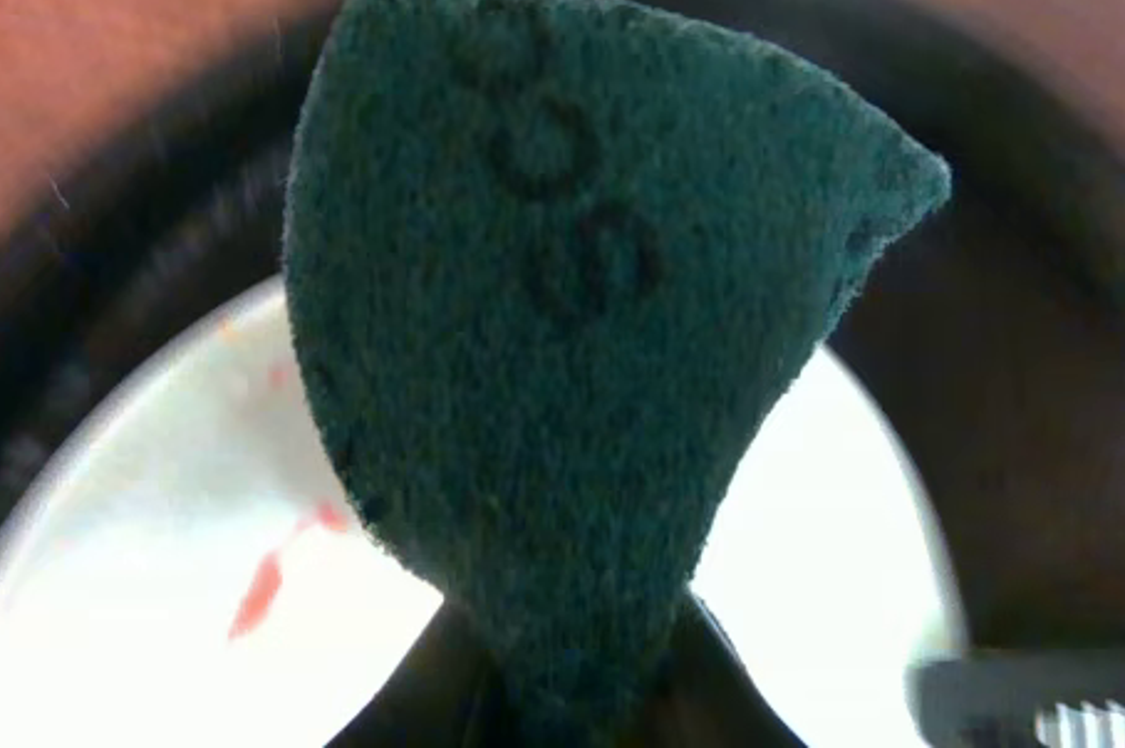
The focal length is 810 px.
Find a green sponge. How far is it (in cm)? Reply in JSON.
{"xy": [605, 199], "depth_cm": 6.5}
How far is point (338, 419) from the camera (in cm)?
7.0
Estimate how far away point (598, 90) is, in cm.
6.5
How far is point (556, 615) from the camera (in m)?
0.066
